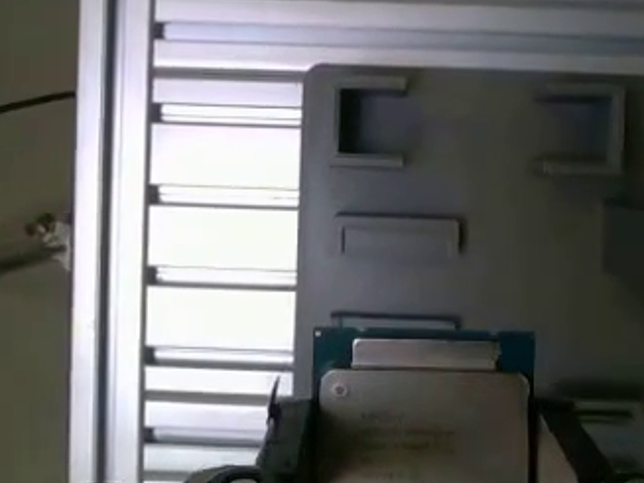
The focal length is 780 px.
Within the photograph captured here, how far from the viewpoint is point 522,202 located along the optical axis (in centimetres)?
36.4

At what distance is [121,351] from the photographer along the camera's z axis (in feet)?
1.284

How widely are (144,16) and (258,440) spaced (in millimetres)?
213

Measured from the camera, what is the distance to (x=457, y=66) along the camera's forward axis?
14.40 inches

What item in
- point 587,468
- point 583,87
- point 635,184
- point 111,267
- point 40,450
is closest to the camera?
point 587,468

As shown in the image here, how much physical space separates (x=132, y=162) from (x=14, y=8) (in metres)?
0.958

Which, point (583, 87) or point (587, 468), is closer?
point (587, 468)

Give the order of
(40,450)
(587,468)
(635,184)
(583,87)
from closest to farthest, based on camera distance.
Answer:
(587,468) < (583,87) < (635,184) < (40,450)

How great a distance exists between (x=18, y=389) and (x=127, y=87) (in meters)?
1.013

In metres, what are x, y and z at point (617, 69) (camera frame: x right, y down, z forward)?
(0.141, -0.082, 0.361)

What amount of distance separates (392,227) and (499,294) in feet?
0.202

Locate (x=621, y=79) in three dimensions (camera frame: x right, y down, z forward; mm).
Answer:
(141, -76, 356)

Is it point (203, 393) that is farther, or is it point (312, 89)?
point (203, 393)

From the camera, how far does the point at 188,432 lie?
1.293ft

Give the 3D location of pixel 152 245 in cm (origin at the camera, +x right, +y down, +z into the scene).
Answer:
(-8.2, 0.1, 38.5)

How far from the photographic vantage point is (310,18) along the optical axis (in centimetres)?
36.9

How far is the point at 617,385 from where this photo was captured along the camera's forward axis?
1.216 feet

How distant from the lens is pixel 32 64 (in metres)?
1.205

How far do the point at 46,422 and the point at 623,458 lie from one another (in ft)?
3.538

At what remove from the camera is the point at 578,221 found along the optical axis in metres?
0.363

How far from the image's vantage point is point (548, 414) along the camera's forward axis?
0.153 m

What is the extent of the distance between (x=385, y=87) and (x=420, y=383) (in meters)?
0.194

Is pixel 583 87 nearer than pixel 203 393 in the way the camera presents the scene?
Yes
